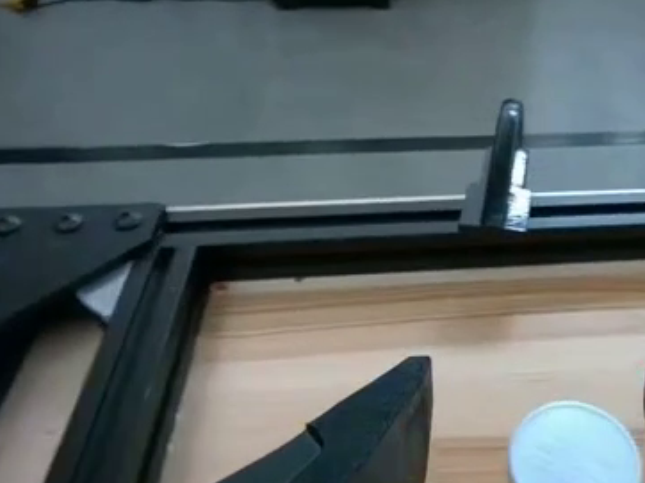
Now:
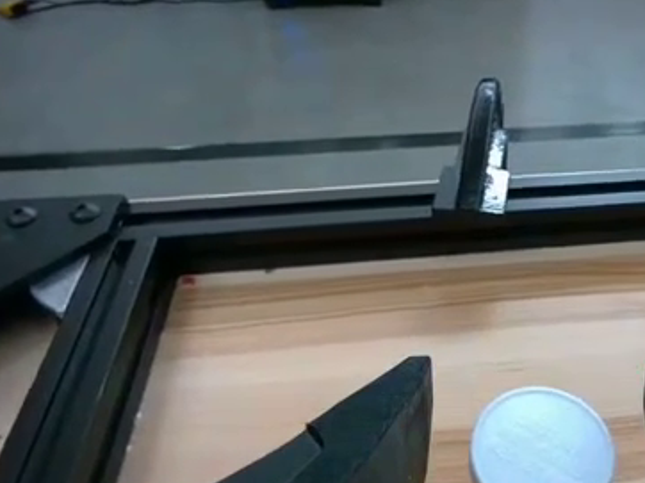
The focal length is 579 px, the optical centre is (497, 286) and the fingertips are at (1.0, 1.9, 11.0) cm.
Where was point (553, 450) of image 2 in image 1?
[584, 459]
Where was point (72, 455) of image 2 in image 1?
[121, 453]
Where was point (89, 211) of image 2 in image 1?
[132, 219]
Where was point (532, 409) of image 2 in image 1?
[565, 421]
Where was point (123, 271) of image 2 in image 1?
[164, 278]
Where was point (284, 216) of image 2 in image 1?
[315, 228]
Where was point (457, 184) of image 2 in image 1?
[482, 202]
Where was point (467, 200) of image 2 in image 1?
[492, 217]
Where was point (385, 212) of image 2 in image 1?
[413, 227]
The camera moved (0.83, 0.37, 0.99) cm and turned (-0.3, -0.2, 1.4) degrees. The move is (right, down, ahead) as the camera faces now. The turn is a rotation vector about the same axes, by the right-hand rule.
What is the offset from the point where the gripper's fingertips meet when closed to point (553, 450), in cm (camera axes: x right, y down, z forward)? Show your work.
Match in image 1: (584, 459)
Lens distortion: small
Without the rotation = (584, 459) rotated by (0.3, 0.2, -1.4) degrees = (590, 454)
Parallax in x = 590 - 553 = 37 px
Pixels from centre = 590 - 497 = 93 px
Depth = (focal length · move right - pixels from centre · move ahead) / parallax = (579 · 0.83 - 93 · 0.99) / 37 = (480.57 - 92.07) / 37 = 388.5 / 37 = 10.5 cm
Right of the camera = (x - centre x) · depth / focal length = (553 - 497) · 10.5 / 579 = 1.0 cm
Down from the camera = (y - centre y) · depth / focal length = (450 - 286) · 10.5 / 579 = 3.0 cm
From the fingertips = (right, down, depth) - fingertips = (1.0, 3.0, 10.5) - (1.0, 1.9, 11.0) = (0.0, 1.1, -0.5) cm
Between the fingers? yes
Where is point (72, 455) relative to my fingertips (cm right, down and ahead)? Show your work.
Match in image 1: (121, 453)
Lens distortion: small
Without the rotation = (121, 453) rotated by (0.3, 0.2, -1.4) degrees = (129, 458)
Parallax in x = 129 - 72 = 57 px
Pixels from centre = 129 - 497 = -368 px
Depth = (focal length · move right - pixels from centre · move ahead) / parallax = (579 · 0.83 - (-368) · 0.99) / 57 = (480.57 - (-364.32)) / 57 = 844.89 / 57 = 14.8 cm
Right of the camera ≈ -11.0 cm
Down from the camera ≈ 4.4 cm
From the fingertips = (right, down, depth) - fingertips = (-11.0, 4.4, 14.8) - (1.0, 1.9, 11.0) = (-12.0, 2.5, 3.8) cm
Between the fingers? no
